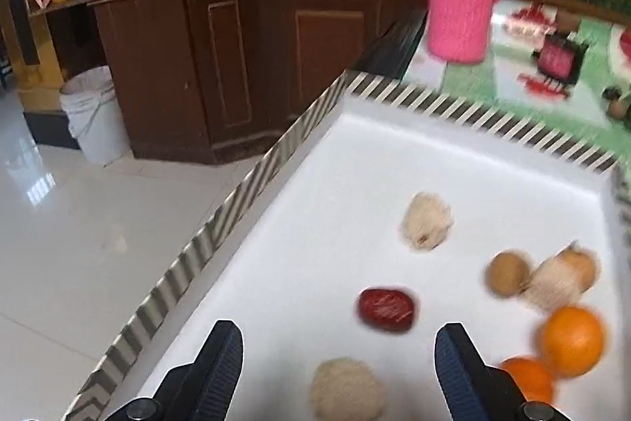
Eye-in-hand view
Operator: Determine whether the red date near (386,309) is wider than 0.01 metres. Answer in JSON.
Robot: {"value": true}
Operator: Determine whether the red date near (386,309) or the white tray near (476,152) is closer to the camera. Answer in JSON.
Robot: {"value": "red date"}
